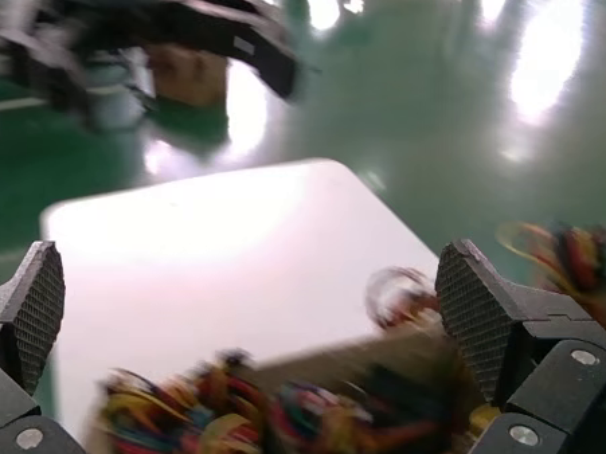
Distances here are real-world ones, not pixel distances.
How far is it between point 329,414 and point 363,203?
0.671m

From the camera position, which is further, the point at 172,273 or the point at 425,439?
the point at 172,273

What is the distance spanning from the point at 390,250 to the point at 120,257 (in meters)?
0.398

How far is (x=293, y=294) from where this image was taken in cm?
79.5

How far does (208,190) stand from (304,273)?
0.266 meters

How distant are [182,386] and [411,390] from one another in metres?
0.150

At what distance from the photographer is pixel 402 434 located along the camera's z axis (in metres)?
0.374

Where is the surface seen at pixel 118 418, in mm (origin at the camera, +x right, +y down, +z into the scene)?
(-101, 106, 311)

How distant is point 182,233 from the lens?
0.897 metres

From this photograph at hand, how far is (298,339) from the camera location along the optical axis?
72.2 centimetres

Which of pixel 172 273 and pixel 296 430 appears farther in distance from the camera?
pixel 172 273

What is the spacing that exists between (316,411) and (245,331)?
0.391m

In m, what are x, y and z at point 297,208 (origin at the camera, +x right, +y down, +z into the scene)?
(-0.012, -0.029, 0.970)

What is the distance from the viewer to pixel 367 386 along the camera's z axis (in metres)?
0.395

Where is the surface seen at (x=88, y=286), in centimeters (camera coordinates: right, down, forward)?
(-29.9, 8.4, 78.0)

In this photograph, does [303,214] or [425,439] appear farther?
[303,214]

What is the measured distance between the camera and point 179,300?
0.770 metres

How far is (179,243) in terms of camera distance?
0.871 metres

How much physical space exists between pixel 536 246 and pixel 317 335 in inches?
13.15

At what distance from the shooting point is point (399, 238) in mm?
920

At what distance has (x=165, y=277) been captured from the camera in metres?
0.807
